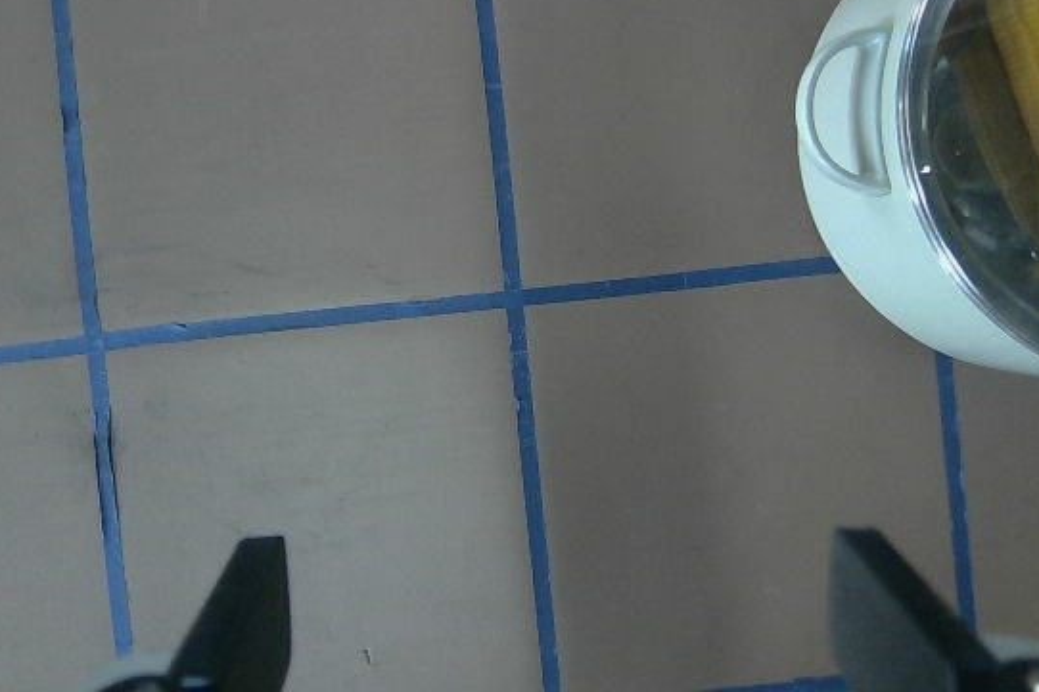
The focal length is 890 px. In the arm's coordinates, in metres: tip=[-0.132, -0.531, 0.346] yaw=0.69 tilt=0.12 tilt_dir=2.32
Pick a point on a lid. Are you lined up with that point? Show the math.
Lid: pixel (995, 96)
Spot straight below the gripper: (509, 345)
Gap right in the image ≈ 0.243 m
Gap up in the image ≈ 0.130 m
Image right, in the arm's axes = (cos(yaw), sin(yaw)) = (cos(0.69), sin(0.69)) = (0.771, 0.637)
Image up, in the arm's axes = (-sin(yaw), cos(yaw)) = (-0.637, 0.771)
Move = gap right × image right + gap up × image up = 0.243 × (0.771, 0.637) + 0.130 × (-0.637, 0.771) = (0.105, 0.255) m
Target = tip + move = (-0.132, -0.531) + (0.105, 0.255) = (-0.027, -0.276) m
Distance to move = √(0.105² + 0.255²) = 0.276 m
Lined up (within 0.02 m)? 0.276 ≥ 0.02, so no
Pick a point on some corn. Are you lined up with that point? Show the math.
Corn: pixel (1038, 0)
Spot straight below the gripper: (509, 345)
Gap right in the image ≈ 0.247 m
Gap up in the image ≈ 0.170 m
Image right, in the arm's axes = (cos(yaw), sin(yaw)) = (cos(0.69), sin(0.69)) = (0.771, 0.637)
Image up, in the arm's axes = (-sin(yaw), cos(yaw)) = (-0.637, 0.771)
Move = gap right × image right + gap up × image up = 0.247 × (0.771, 0.637) + 0.170 × (-0.637, 0.771) = (0.082, 0.288) m
Target = tip + move = (-0.132, -0.531) + (0.082, 0.288) = (-0.050, -0.243) m
Distance to move = √(0.082² + 0.288²) = 0.299 m
Lined up (within 0.02 m)? 0.299 ≥ 0.02, so no
